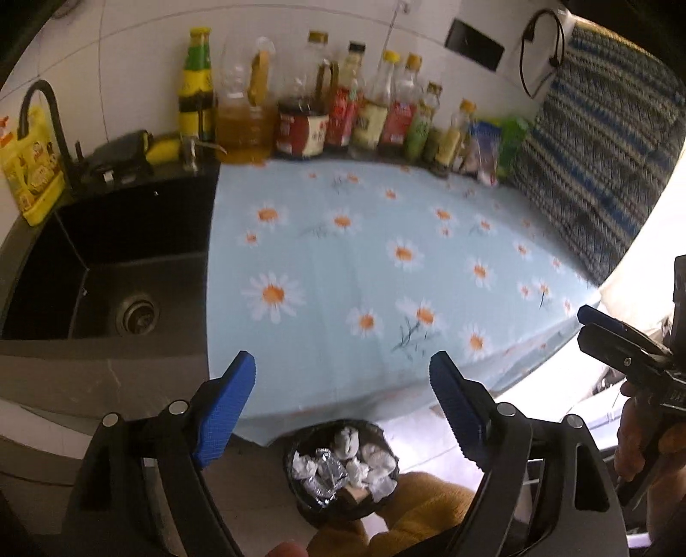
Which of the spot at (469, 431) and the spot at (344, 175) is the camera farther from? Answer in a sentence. The farther one is the spot at (344, 175).
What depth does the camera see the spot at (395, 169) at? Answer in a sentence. I'd estimate 524 mm.
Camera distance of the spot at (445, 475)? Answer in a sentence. It's roughly 921 mm from the lens.
